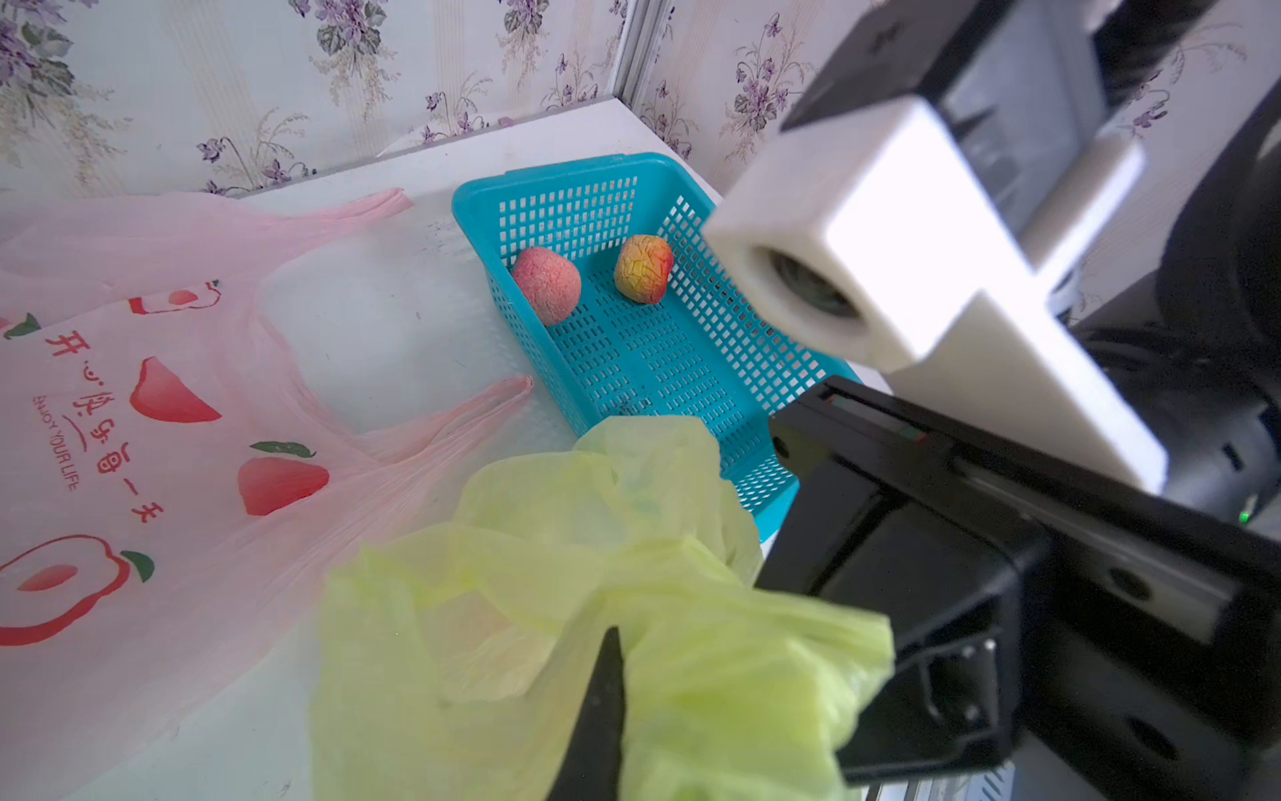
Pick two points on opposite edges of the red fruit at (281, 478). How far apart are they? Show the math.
True span ≈ 3.7 cm
Edge pixels: (271, 456), (292, 502)
Span in pixels = √((292 − 271)² + (502 − 456)²) = 51 px
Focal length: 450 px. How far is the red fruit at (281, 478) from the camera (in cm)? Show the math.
Distance from the camera = focal length × true span ÷ span in pixels = 450 × 3.7 ÷ 51 = 32.6 cm
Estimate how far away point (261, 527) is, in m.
0.307
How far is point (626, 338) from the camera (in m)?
0.491
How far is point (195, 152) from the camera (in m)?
0.400
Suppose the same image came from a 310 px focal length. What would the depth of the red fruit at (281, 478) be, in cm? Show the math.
Distance from the camera = focal length × true span ÷ span in pixels = 310 × 3.7 ÷ 51 = 22.5 cm
